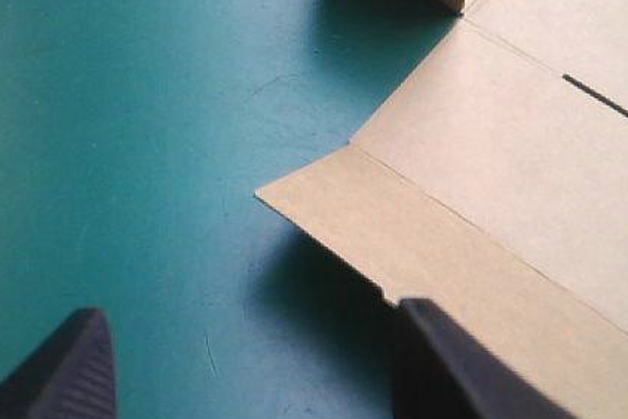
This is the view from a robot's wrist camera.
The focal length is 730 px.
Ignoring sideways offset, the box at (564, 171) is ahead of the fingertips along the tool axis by 23 centimetres.
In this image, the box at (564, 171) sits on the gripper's right.
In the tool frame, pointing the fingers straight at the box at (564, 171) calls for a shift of 15 centimetres right and 6 centimetres down.
